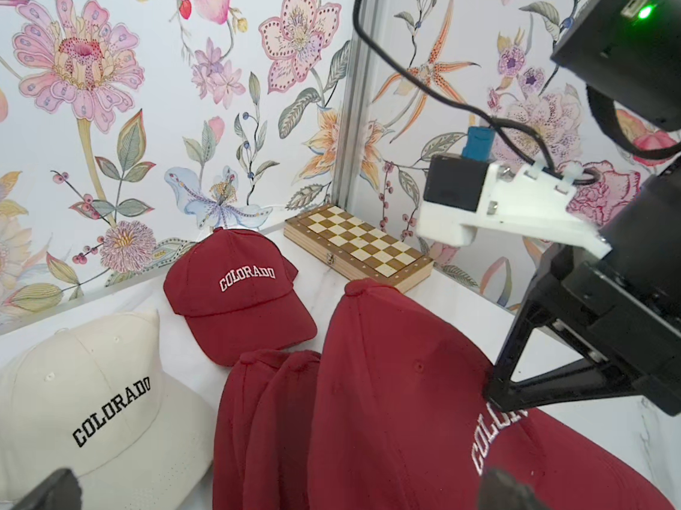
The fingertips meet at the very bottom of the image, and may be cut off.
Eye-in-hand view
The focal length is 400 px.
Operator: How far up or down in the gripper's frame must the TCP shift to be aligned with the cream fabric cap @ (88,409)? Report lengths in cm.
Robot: It's 18.7 cm down in the gripper's frame.
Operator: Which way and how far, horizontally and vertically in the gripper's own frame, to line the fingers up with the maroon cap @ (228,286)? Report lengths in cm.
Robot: It's 7.0 cm left and 17.8 cm down.
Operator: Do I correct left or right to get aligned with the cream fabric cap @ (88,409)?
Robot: Easy: left.
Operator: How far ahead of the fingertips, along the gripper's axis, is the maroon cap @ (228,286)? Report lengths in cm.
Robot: Approx. 40.2 cm.
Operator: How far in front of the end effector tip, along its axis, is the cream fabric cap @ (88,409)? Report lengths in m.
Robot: 0.209 m more.
